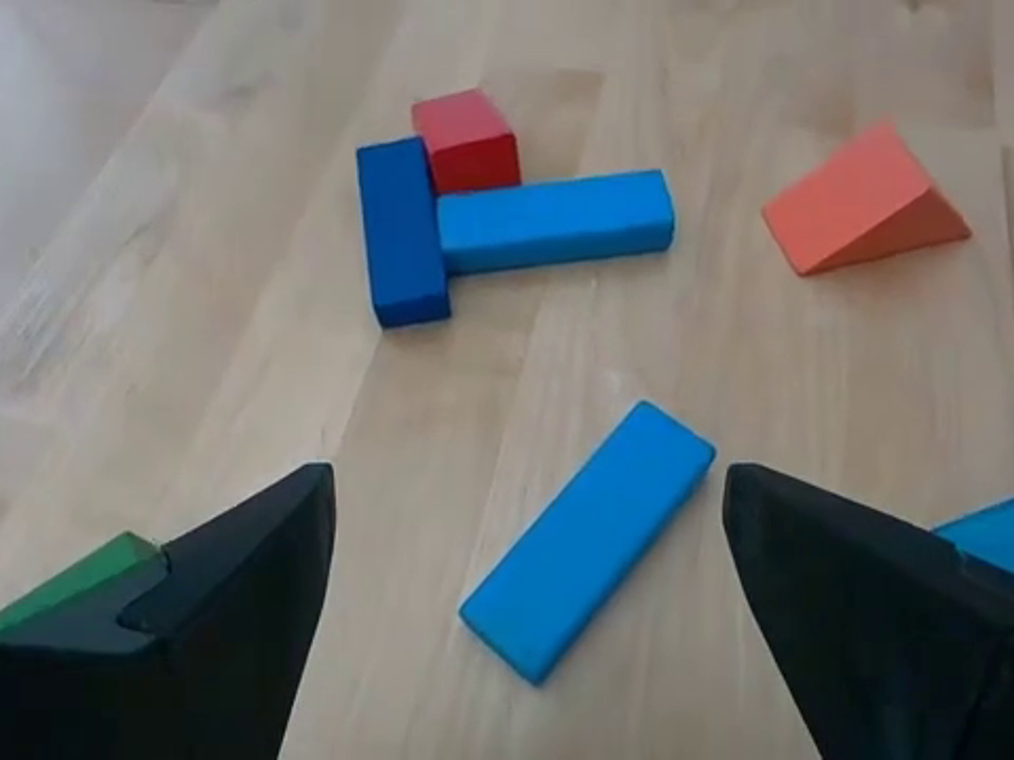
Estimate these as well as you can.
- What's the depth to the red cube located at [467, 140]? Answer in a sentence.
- Measured from the camera, the red cube located at [467, 140] is 0.228 m away.
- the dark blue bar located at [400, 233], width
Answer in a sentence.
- The width across the dark blue bar located at [400, 233] works out to 0.025 m.
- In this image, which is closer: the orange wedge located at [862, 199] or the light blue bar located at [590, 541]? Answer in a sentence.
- Depth-wise, of the orange wedge located at [862, 199] and the light blue bar located at [590, 541], the nearer is the light blue bar.
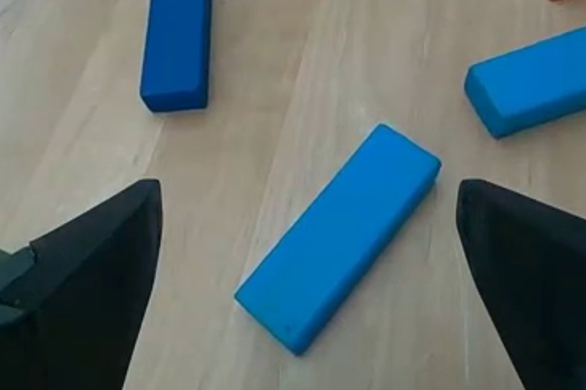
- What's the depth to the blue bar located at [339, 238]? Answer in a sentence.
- Measured from the camera, the blue bar located at [339, 238] is 0.161 m away.
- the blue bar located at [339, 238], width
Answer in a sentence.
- The width across the blue bar located at [339, 238] works out to 0.025 m.
